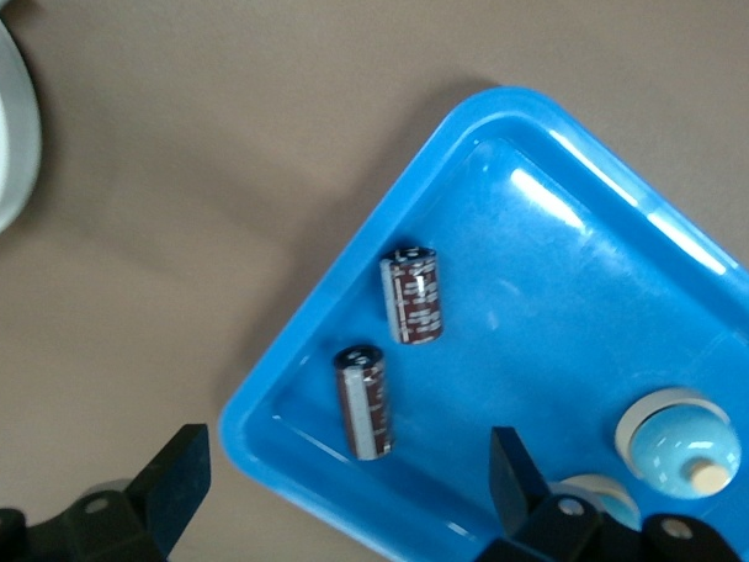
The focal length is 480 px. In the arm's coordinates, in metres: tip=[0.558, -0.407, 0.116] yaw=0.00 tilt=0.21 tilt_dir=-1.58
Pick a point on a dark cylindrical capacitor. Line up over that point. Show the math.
Dark cylindrical capacitor: pixel (357, 364)
Spot straight below the gripper: (361, 319)
Offset right in the picture ~ -0.002 m
Offset up in the picture ~ -0.018 m
Picture right, in the arm's axes = (cos(yaw), sin(yaw)) = (cos(0.00), sin(0.00)) = (1.000, 0.000)
Picture up, in the arm's axes = (-sin(yaw), cos(yaw)) = (0.000, 1.000)
Move = offset right * picture right + offset up * picture up = -0.002 * (1.000, 0.000) + (-0.018) * (0.000, 1.000) = (-0.002, -0.018) m
New position = tip + move = (0.558, -0.407) + (-0.002, -0.018) = (0.556, -0.425) m
Length of the move = sqrt((-0.002)**2 + (-0.018)**2) = 0.018 m
Lined up before the move (within 0.02 m)? 0.018 < 0.02, so yes
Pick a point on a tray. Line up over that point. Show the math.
Tray: pixel (588, 300)
Spot straight below the gripper: (361, 319)
Offset right in the picture ~ 0.130 m
Offset up in the picture ~ 0.010 m
Picture right, in the arm's axes = (cos(yaw), sin(yaw)) = (cos(0.00), sin(0.00)) = (1.000, 0.000)
Picture up, in the arm's axes = (-sin(yaw), cos(yaw)) = (0.000, 1.000)
Move = offset right * picture right + offset up * picture up = 0.130 * (1.000, 0.000) + 0.010 * (0.000, 1.000) = (0.130, 0.010) m
New position = tip + move = (0.558, -0.407) + (0.130, 0.010) = (0.688, -0.397) m
Length of the move = sqrt(0.130**2 + 0.010**2) = 0.130 m
Lined up before the move (within 0.02 m)? 0.130 >= 0.02, so no
